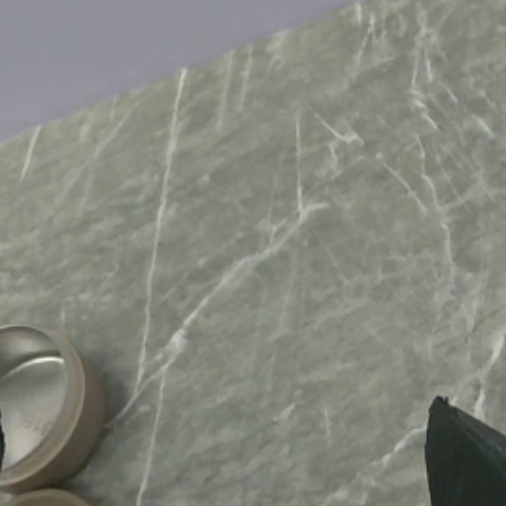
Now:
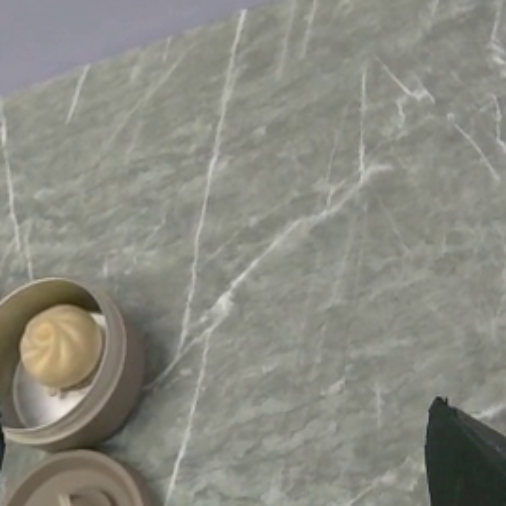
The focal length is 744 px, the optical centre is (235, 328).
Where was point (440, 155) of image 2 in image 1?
[372, 192]
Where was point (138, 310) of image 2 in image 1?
[96, 352]
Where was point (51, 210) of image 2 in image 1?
[9, 263]
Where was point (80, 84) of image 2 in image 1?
[32, 143]
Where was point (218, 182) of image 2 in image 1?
[166, 228]
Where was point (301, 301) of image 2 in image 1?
[250, 334]
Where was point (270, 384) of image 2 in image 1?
[225, 414]
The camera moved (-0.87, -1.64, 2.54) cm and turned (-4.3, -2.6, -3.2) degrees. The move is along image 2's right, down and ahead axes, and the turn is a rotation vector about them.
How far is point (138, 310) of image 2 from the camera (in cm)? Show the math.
Same point in image 1: (96, 352)
Lens distortion: small
Without the rotation = (96, 352) rotated by (4.3, 2.6, 3.2) degrees = (131, 289)
Shift in y = 289 - 310 = -21 px
Pixels from centre = 289 - 328 = -39 px
Depth = (focal length × move down - pixels from centre × move ahead) / shift = (744 × (-1.64) - (-39) × 2.54) / (-21) = (-1220.16 - (-99.06)) / (-21) = -1121.1 / (-21) = 53.4 cm
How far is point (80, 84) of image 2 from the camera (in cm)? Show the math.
Same point in image 1: (32, 143)
Lens distortion: small
Without the rotation = (32, 143) rotated by (4.3, 2.6, 3.2) degrees = (76, 75)
Shift in y = 75 - 84 = -9 px, too small to triangulate
Depth by eye ≈ 65.8 cm
